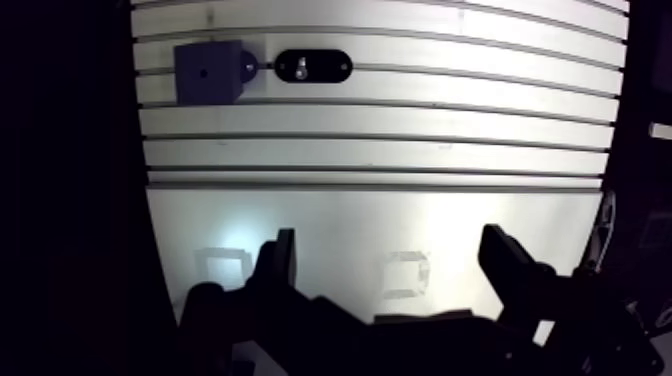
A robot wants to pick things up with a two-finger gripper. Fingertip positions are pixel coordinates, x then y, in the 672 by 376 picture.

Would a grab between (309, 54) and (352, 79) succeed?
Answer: No

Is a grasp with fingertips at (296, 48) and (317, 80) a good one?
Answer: Yes

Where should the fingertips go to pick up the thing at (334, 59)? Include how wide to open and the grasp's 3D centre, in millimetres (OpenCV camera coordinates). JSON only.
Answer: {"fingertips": [[329, 90], [332, 42]], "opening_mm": 67, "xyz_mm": [13, -169, 499]}

